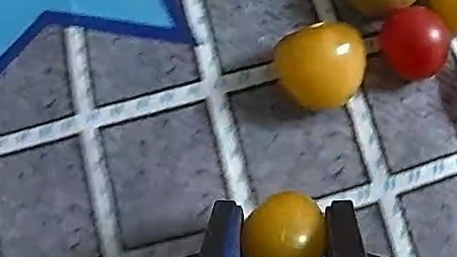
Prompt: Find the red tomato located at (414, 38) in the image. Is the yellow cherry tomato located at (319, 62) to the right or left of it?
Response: left

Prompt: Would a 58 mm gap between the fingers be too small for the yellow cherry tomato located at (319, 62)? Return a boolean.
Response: false

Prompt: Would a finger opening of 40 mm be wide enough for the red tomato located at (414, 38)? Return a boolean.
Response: true

